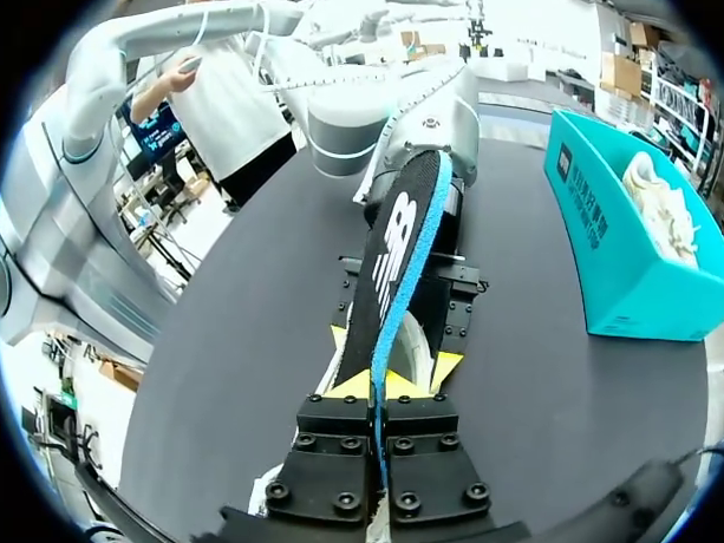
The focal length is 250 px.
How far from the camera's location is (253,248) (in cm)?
42.2

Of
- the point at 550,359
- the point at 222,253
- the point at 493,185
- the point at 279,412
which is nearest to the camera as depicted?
the point at 550,359

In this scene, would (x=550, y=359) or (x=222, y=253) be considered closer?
(x=550, y=359)

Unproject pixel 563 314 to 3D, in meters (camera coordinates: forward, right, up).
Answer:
(0.210, 0.228, -0.047)

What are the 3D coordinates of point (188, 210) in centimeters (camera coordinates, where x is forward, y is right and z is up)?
(284.2, -249.2, 88.1)

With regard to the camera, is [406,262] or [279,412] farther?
[279,412]

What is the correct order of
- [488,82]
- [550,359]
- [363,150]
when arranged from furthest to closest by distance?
[488,82]
[363,150]
[550,359]

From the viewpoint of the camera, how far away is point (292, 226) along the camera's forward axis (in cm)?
42.9

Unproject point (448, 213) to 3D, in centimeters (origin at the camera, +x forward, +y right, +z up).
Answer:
(14.9, 5.5, 3.8)

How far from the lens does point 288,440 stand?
0.21 meters

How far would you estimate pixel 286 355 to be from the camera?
0.27m

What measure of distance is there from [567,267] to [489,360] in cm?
17.4

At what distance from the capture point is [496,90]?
2.804 ft

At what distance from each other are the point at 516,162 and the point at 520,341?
1.282 ft

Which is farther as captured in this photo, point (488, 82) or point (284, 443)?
point (488, 82)

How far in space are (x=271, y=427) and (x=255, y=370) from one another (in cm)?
7.6

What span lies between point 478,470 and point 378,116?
37.9 centimetres

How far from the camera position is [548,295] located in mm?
230

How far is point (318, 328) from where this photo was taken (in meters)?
0.29

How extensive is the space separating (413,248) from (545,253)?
28.2 cm

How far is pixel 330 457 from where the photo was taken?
59mm

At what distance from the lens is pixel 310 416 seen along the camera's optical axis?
72 mm

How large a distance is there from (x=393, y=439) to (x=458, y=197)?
0.478 feet
